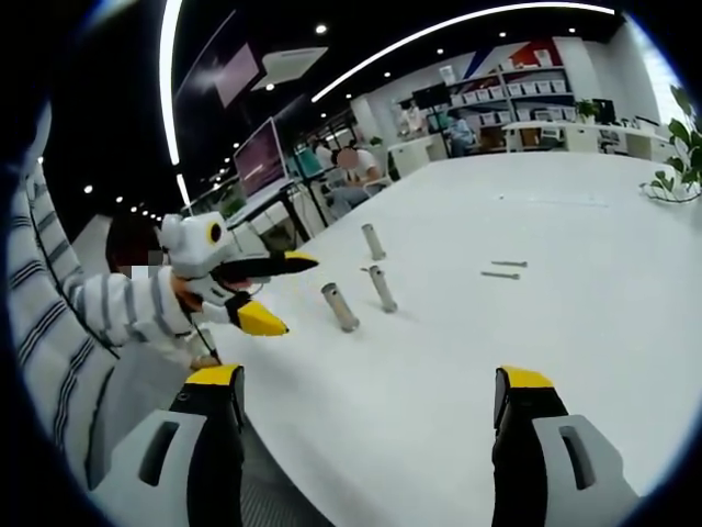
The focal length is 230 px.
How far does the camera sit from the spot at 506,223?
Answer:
approximately 13.6 in
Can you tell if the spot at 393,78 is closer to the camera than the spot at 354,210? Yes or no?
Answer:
no
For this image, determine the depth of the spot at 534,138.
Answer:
approximately 118.1 in
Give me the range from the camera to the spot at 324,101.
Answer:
approximately 188.5 in
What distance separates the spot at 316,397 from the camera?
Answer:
approximately 8.3 in
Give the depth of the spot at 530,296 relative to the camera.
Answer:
approximately 8.1 in
